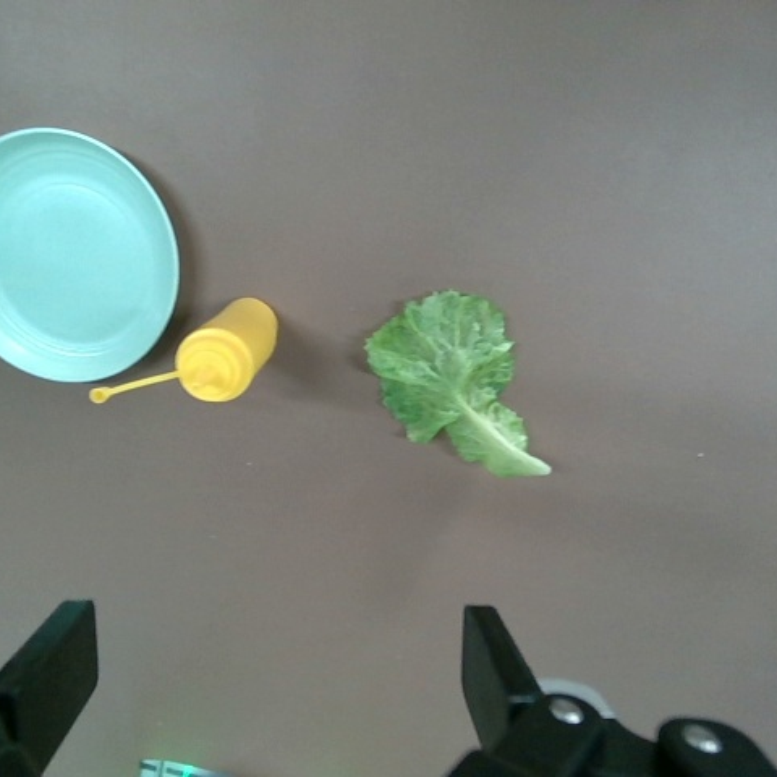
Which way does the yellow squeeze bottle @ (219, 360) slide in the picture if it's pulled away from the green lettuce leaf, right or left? Left
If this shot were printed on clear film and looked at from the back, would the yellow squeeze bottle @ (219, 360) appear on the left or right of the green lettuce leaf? Right
